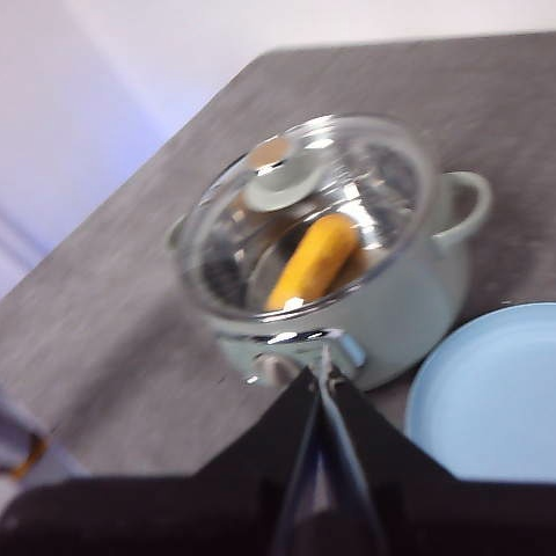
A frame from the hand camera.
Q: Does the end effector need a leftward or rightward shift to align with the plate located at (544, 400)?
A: Right
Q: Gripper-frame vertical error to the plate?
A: 155 millimetres down
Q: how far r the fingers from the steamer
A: Roughly 347 millimetres
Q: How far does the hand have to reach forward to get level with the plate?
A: Roughly 215 millimetres
